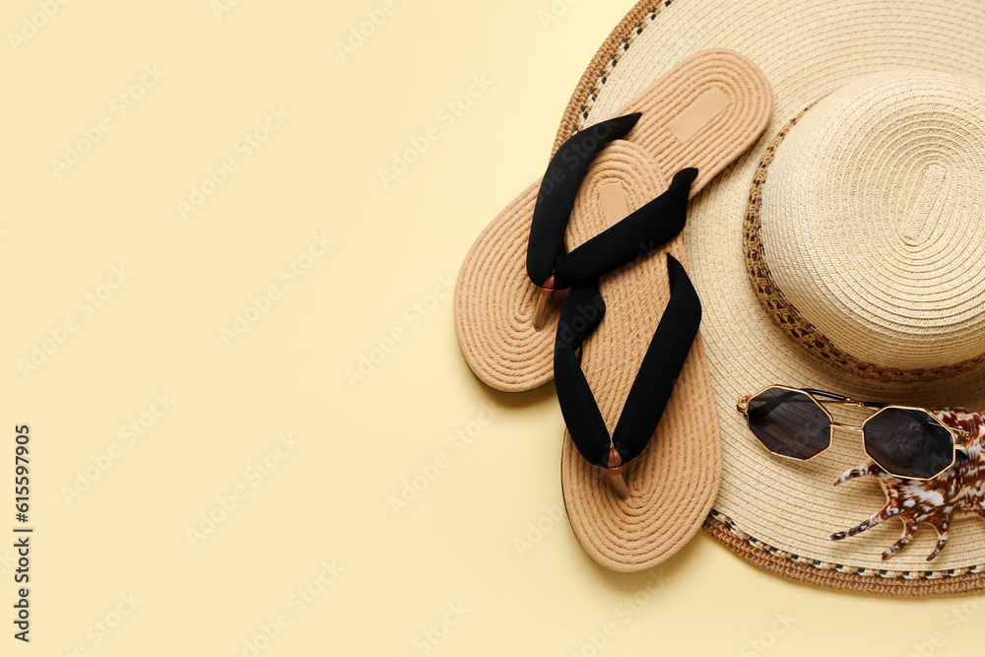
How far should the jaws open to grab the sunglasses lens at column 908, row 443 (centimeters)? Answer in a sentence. The estimated width of the sunglasses lens at column 908, row 443 is 5.6 centimeters.
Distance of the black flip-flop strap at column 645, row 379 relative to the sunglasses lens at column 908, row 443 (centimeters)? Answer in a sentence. The actual distance between the sunglasses lens at column 908, row 443 and the black flip-flop strap at column 645, row 379 is close to 15.9 centimeters.
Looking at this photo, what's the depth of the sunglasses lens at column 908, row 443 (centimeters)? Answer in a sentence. The camera is separated from the sunglasses lens at column 908, row 443 by 46.9 centimeters.
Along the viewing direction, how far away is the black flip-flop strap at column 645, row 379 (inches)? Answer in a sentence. In this image, the depth of the black flip-flop strap at column 645, row 379 is roughly 18.5 inches.
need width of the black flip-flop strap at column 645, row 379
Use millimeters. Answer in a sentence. The black flip-flop strap at column 645, row 379 has a width of 74 millimeters.
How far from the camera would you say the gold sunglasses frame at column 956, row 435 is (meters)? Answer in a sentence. In this image, the depth of the gold sunglasses frame at column 956, row 435 is roughly 0.468 meters.
